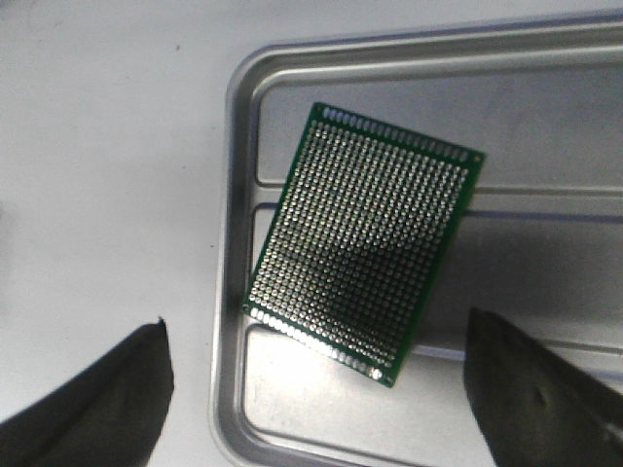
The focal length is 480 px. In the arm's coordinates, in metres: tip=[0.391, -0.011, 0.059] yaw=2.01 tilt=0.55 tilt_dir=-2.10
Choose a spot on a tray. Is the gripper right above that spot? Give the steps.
Tray: at (531, 96)
Spot straight below the gripper: (367, 327)
Gap right in the image ~ 0.054 m
Gap up in the image ~ 0.071 m
Image right, in the arm's axes = (cos(yaw), sin(yaw)) = (cos(2.01), sin(2.01)) = (-0.425, 0.905)
Image up, in the arm's axes = (-sin(yaw), cos(yaw)) = (-0.905, -0.425)
Move = gap right * image right + gap up * image up = 0.054 * (-0.425, 0.905) + 0.071 * (-0.905, -0.425) = (-0.087, 0.019) m
Goal = tip + move = (0.391, -0.011) + (-0.087, 0.019) = (0.304, 0.008) m
Distance to move = sqrt((-0.087)**2 + 0.019**2) = 0.089 m
Lined up (within 0.02 m)? 0.089 >= 0.02, so no
